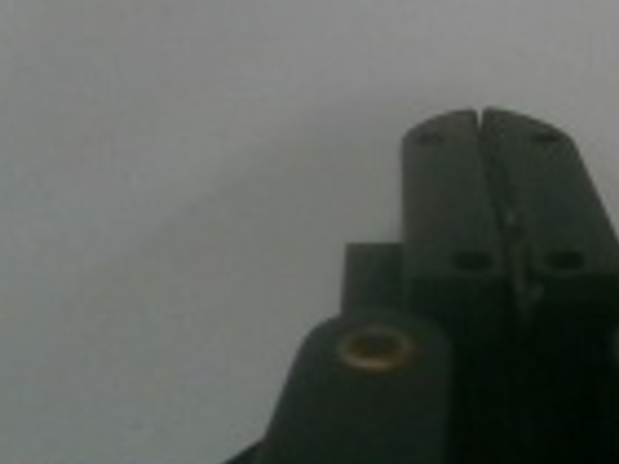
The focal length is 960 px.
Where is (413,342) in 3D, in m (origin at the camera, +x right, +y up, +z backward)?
(0.008, -0.008, -0.073)

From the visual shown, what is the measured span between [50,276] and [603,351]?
0.065 meters

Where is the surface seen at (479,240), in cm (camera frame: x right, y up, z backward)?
(1.4, -0.1, -8.1)

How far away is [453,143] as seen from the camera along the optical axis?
3.61 inches

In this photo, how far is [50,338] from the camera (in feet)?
0.366

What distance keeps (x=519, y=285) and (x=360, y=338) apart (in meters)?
0.014

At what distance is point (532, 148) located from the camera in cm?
8.9

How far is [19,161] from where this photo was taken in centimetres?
11.6

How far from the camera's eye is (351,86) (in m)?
0.118

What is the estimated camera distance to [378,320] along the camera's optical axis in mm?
76

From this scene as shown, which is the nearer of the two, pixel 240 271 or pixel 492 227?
pixel 492 227

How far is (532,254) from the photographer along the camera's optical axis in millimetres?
78

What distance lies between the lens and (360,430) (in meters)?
0.065

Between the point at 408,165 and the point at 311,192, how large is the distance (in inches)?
1.05

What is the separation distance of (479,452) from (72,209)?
0.058 metres

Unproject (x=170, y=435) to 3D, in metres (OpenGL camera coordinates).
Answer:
(-0.015, -0.022, -0.108)

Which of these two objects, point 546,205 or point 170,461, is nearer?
point 546,205

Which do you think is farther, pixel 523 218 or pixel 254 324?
pixel 254 324

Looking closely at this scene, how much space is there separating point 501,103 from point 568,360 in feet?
0.156

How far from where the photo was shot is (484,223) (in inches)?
3.24
